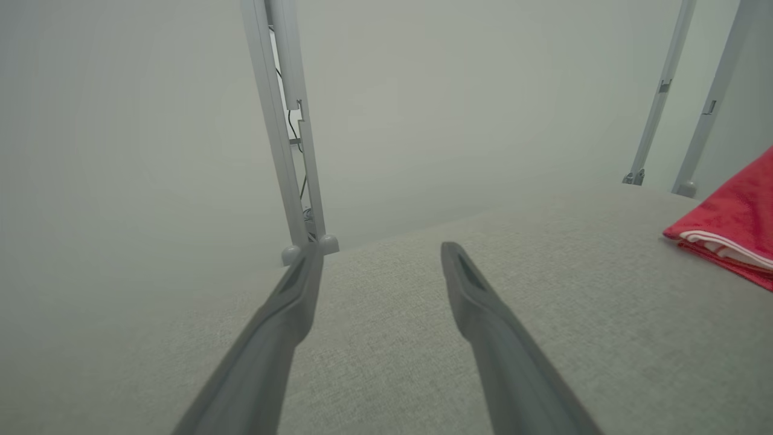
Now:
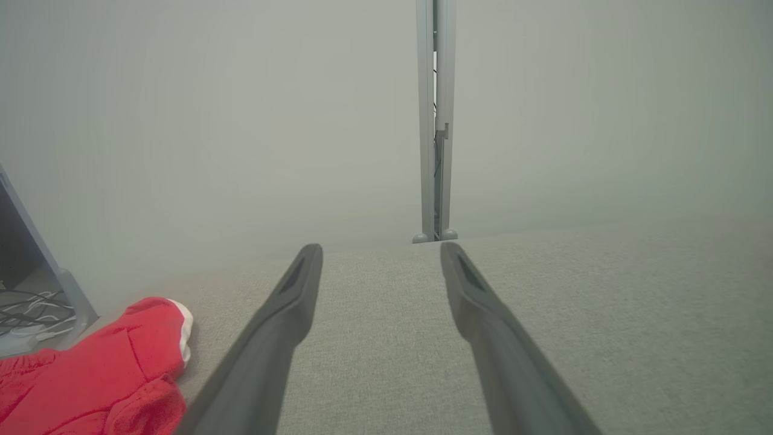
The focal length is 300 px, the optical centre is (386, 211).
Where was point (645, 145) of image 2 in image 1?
[511, 120]
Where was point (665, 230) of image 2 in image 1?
[551, 208]
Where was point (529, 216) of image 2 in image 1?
[412, 207]
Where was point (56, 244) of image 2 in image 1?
out of view
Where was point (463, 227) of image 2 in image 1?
[341, 231]
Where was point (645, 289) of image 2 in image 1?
[565, 300]
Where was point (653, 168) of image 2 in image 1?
[520, 143]
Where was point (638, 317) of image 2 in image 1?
[574, 356]
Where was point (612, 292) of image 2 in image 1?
[529, 316]
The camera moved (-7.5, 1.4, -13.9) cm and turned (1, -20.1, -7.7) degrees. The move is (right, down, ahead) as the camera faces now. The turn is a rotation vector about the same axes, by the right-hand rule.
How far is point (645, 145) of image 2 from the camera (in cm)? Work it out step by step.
In image 1: (511, 120)
Lens distortion: too large to triangulate
Depth ≈ 70.1 cm
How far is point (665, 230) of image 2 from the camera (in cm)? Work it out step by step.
In image 1: (551, 208)
Lens distortion: too large to triangulate
Depth ≈ 45.2 cm
